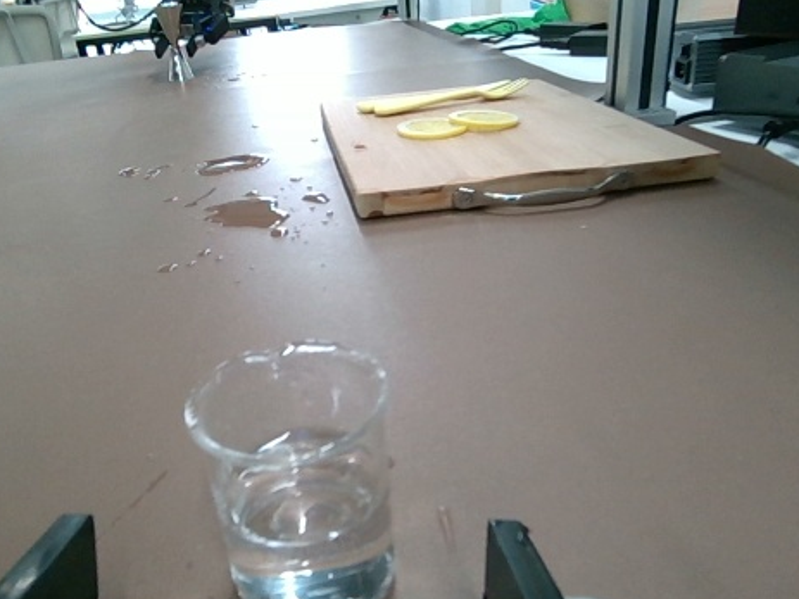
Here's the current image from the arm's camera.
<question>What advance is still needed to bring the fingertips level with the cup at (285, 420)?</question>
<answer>About 0.083 meters</answer>
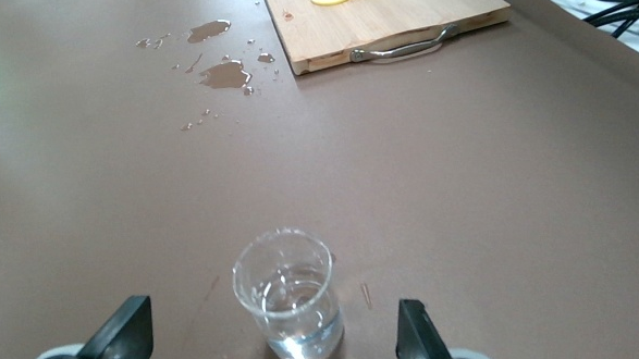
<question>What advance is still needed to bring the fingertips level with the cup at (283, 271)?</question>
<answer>About 0.098 meters</answer>
